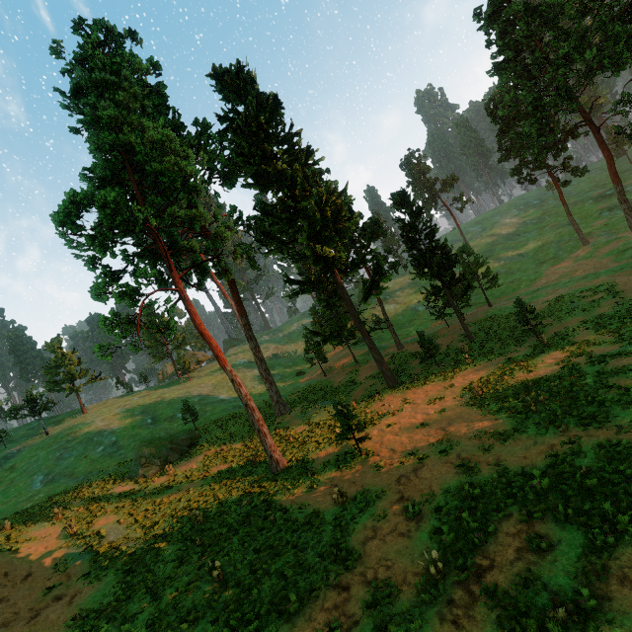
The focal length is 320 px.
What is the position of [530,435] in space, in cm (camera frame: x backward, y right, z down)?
(-1368, 930, 519)

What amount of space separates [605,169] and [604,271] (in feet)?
182

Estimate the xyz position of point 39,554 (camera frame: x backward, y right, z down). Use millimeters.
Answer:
(-16594, -14494, 12523)

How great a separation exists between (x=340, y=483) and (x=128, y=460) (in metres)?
25.8

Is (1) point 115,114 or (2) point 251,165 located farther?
(2) point 251,165

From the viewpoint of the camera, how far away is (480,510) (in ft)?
35.4

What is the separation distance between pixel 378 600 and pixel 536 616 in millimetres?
4031

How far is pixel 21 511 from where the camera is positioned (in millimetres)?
26078

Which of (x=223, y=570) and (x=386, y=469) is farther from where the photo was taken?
(x=386, y=469)

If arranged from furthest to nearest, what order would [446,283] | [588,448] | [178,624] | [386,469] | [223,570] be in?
[446,283], [386,469], [223,570], [588,448], [178,624]

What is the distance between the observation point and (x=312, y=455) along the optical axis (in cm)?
2036

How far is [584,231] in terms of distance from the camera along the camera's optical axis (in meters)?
47.3

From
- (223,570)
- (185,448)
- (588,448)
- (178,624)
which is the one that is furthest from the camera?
(185,448)

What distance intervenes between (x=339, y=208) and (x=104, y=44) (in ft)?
94.7

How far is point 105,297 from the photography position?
58.3 feet

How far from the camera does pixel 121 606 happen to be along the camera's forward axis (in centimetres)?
1168

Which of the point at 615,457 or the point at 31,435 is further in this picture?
the point at 31,435

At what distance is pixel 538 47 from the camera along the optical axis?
28.6 metres

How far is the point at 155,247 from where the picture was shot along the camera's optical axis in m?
21.2

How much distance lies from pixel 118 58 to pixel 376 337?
43.1 meters

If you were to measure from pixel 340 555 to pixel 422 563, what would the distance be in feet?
11.7

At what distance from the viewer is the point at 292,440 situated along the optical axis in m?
23.3

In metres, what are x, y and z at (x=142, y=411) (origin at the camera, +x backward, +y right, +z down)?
(-43.53, -23.87, 13.13)
